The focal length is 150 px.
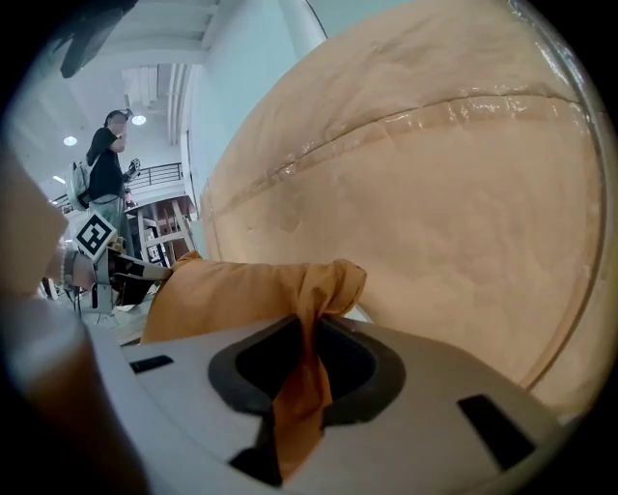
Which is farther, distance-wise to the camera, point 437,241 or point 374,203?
point 374,203

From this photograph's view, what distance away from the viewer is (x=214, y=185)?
63.3 cm

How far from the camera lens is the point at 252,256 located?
0.491 metres

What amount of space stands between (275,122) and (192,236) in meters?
1.271

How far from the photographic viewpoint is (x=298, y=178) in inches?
10.10

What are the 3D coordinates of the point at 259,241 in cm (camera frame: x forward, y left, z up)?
(42.9, 14.9, 1.3)

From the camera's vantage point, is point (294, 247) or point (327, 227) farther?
point (294, 247)

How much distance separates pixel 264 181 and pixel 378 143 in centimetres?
26.8

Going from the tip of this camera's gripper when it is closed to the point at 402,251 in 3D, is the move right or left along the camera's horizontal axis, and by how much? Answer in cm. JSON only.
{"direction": "right", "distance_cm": 12.9}

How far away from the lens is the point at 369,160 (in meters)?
0.167

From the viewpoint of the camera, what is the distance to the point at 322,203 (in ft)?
0.782

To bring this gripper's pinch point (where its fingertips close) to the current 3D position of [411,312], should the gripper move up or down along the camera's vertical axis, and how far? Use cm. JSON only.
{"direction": "down", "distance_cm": 4.2}

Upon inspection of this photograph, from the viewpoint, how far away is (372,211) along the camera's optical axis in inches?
7.29

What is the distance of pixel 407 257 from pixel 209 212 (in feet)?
3.327

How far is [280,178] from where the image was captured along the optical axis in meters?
0.289

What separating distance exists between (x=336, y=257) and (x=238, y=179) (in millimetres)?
401

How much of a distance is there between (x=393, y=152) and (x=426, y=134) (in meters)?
0.044

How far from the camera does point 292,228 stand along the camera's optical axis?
1.013 ft

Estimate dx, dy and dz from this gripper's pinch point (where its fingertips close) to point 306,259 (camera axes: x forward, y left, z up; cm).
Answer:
(19.6, -0.3, 2.4)

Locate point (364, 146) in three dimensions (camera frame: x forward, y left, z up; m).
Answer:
(0.164, -0.074, 0.130)

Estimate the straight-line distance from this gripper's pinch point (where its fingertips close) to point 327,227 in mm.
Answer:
166

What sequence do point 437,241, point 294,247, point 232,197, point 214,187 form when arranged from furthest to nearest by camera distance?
point 214,187, point 232,197, point 294,247, point 437,241

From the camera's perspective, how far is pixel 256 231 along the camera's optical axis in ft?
1.401

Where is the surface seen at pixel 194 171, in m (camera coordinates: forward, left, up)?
(1.531, 1.518, 0.986)

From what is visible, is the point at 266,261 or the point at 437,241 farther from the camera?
the point at 266,261

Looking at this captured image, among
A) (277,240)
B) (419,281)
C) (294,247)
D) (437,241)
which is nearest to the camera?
(437,241)

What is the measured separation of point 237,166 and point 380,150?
0.439 metres
